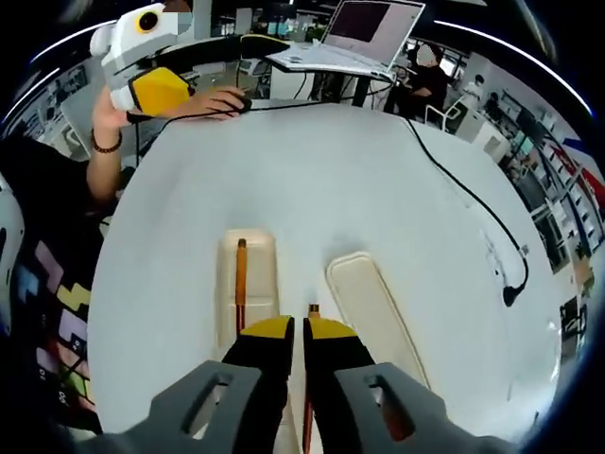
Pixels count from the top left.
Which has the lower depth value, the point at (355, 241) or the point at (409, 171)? The point at (355, 241) is closest.
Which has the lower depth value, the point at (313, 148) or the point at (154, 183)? The point at (154, 183) is closest.
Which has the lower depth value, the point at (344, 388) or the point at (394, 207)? The point at (344, 388) is closest.
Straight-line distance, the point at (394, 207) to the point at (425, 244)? Roughly 2.6 in in a straight line.
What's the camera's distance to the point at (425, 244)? Roughly 8.6 in from the viewpoint.
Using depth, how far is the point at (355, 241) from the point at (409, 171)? Around 7.8 in.
